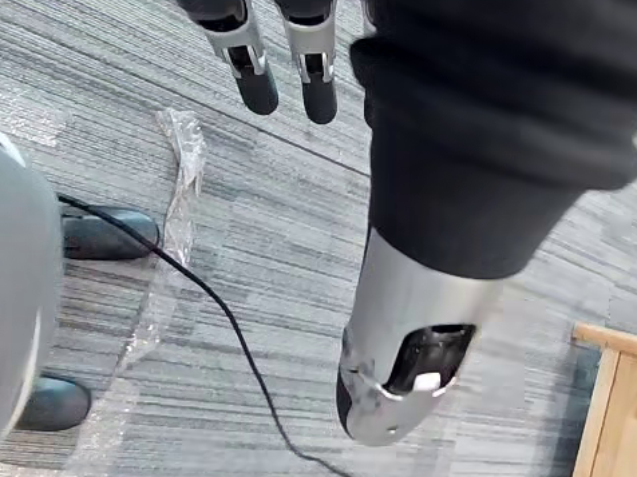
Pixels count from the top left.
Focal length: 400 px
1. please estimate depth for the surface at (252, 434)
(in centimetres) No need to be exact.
Roughly 63 cm.
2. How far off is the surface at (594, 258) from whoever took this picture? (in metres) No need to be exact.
Roughly 0.88 m.
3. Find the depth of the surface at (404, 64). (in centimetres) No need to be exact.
Roughly 5 cm.
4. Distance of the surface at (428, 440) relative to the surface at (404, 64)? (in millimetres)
Roughly 830 mm.
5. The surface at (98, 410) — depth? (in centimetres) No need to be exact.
Roughly 56 cm.
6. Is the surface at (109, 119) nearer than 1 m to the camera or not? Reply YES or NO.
YES.
